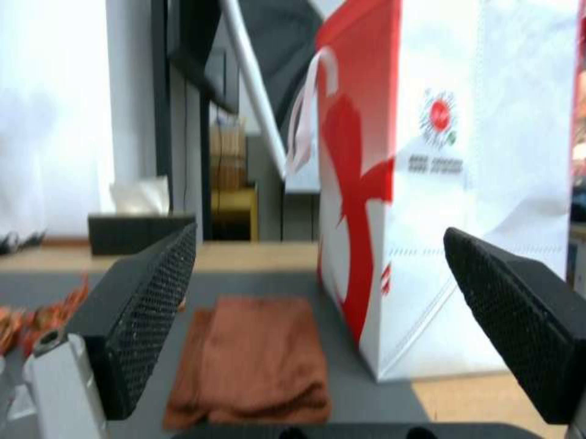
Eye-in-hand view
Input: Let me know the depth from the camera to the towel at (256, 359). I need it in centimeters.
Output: Its depth is about 30.5 cm.
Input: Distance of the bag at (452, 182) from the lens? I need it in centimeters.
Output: 30.4 cm, roughly.
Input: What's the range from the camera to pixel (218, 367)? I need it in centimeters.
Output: The depth is 29.4 cm.
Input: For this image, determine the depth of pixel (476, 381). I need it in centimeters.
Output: I'd estimate 34.1 cm.
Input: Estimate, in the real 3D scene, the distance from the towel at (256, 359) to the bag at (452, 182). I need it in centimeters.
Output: About 24.4 cm.
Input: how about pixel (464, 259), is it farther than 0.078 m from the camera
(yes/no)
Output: Yes.
